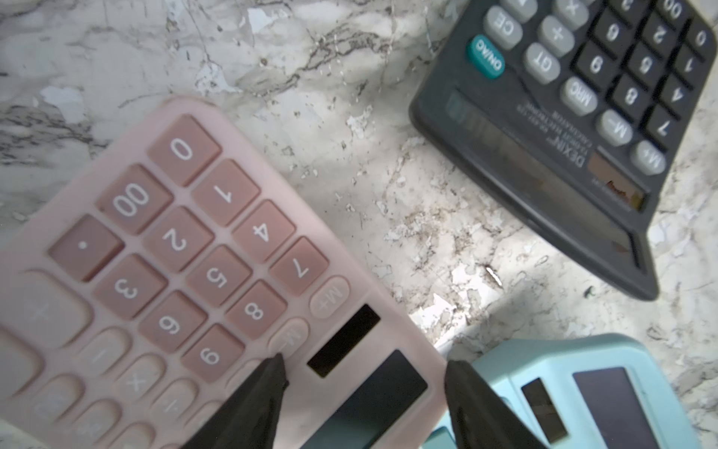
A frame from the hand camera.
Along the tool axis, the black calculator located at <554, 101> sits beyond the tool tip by 5 centimeters.
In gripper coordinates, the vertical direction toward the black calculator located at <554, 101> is up.
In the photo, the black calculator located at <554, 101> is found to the right of the gripper.
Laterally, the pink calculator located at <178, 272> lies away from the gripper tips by 6 centimeters left.
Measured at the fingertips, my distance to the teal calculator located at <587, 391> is 10 centimeters.
